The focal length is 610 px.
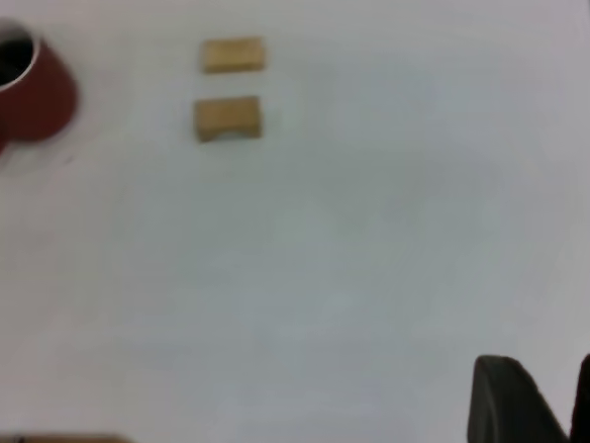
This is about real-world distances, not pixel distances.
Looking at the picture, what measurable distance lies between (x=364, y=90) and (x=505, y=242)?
19.6 centimetres

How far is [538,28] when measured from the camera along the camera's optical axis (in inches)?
24.36

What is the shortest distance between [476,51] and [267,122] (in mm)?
219

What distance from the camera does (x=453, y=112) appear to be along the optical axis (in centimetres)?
58.9

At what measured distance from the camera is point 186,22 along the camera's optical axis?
0.633 metres

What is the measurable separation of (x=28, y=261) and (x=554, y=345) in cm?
45.5

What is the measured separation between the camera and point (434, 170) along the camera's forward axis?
0.569m

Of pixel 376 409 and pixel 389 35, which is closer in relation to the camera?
pixel 376 409

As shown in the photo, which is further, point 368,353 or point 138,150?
point 138,150

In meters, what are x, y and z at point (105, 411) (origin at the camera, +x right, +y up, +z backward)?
(-0.153, -0.153, -0.499)

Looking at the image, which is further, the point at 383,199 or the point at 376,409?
the point at 383,199

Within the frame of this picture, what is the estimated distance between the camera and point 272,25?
629mm

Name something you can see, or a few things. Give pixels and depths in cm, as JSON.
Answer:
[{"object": "cup", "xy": [39, 100], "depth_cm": 55.2}]

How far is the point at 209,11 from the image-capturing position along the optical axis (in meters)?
0.636

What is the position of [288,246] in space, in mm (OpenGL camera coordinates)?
(-6, -22, -547)

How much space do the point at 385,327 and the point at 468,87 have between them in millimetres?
251

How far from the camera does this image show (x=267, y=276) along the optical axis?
53.7cm

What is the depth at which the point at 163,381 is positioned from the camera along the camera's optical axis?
506mm
